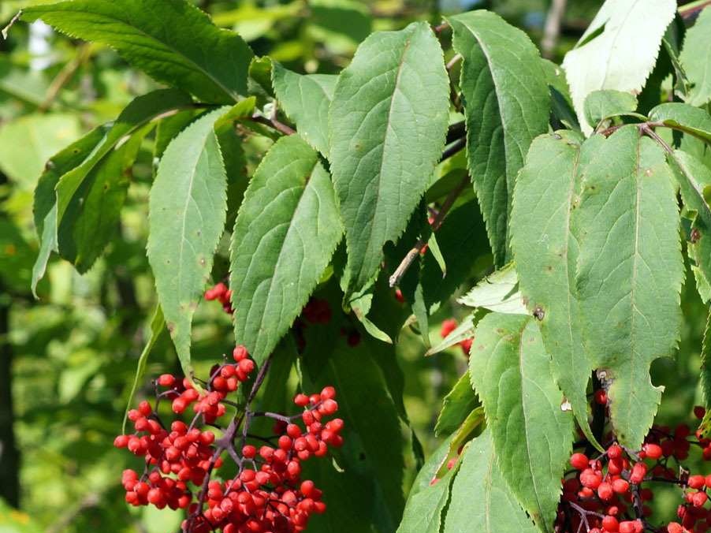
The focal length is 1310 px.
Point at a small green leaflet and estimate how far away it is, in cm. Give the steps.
Position in the image: (627, 272)
Endpoints: (625, 129), (633, 445)
Size in pixels = √((633 - 625)² + (445 - 129)²) = 316 px
True size ≈ 8.7 cm
Distance = focal length · true size / size in pixels = 1310 · 8.7 / 316 = 36.1 cm
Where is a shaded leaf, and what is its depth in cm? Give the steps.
Position in the image: (385, 140)
Endpoints: (350, 296), (411, 24)
Size in pixels = √((411 - 350)² + (296 - 24)²) = 279 px
True size ≈ 8.5 cm
Distance = focal length · true size / size in pixels = 1310 · 8.5 / 279 = 39.9 cm
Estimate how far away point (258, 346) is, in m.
0.403
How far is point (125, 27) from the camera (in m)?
0.448
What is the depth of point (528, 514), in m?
0.374
